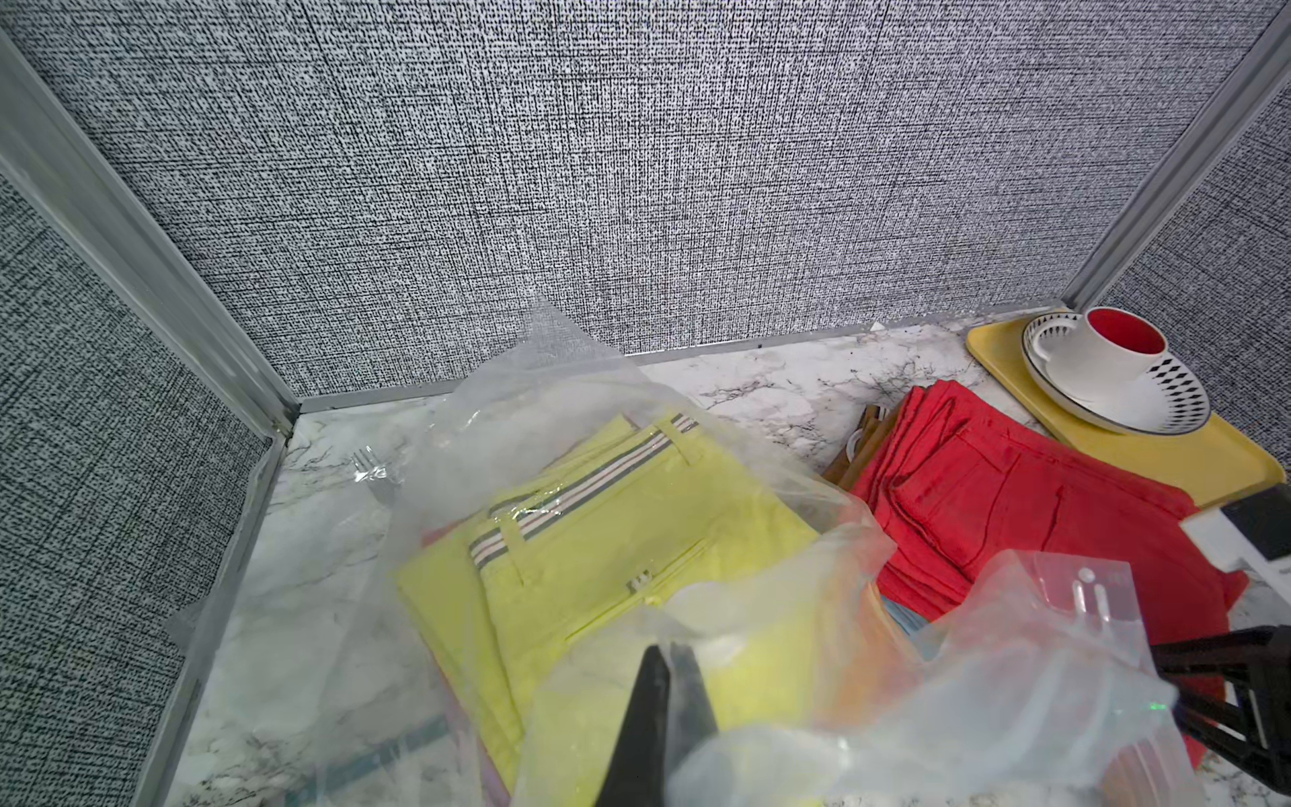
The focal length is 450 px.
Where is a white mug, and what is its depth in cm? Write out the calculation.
Location: (1113, 343)
Edge pixels: (1082, 317), (1124, 386)
Size in pixels = sqrt((1124 - 1082)^2 + (386 - 317)^2) = 81 px
Actual size ≈ 9.1 cm
Distance from the camera = focal length * actual size / size in pixels = 450 * 9.1 / 81 = 50.6 cm
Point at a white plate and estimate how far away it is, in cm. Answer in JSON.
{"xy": [1163, 401], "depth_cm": 55.6}
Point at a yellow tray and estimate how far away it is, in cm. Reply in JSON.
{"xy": [1177, 458], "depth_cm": 52.5}
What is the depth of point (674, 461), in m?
0.39
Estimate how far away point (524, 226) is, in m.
0.49
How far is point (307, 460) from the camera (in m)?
0.48
